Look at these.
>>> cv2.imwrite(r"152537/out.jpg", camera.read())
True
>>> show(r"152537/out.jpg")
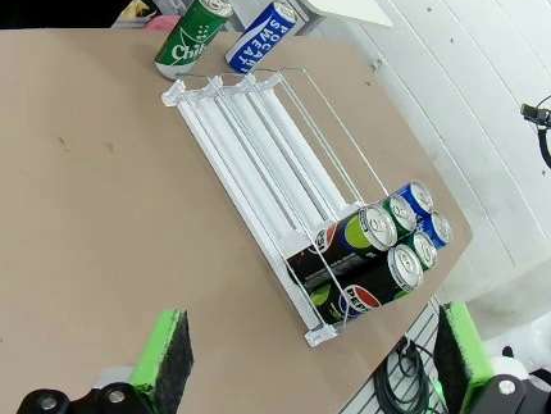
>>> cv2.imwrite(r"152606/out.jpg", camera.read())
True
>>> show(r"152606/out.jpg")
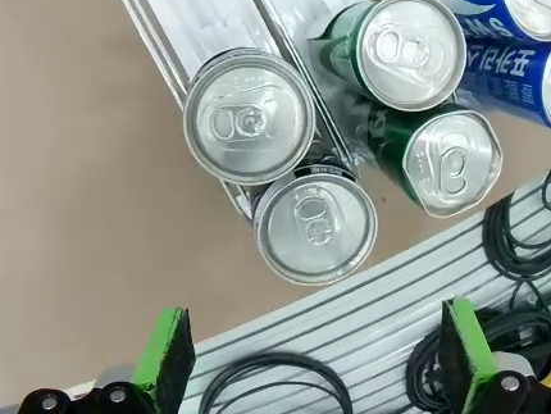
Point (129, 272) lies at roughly 36.5 cm from the camera.
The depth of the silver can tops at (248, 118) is 18.3 cm.
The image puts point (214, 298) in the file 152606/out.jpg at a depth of 37.9 cm.
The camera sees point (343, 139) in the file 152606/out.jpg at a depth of 33.1 cm.
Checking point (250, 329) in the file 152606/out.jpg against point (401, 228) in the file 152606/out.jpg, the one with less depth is point (401, 228) in the file 152606/out.jpg.
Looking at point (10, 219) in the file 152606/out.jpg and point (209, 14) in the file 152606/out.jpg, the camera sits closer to point (209, 14) in the file 152606/out.jpg.
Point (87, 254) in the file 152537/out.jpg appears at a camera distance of 42.6 cm.
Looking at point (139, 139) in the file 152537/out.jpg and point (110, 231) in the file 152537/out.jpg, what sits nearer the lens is point (110, 231) in the file 152537/out.jpg.
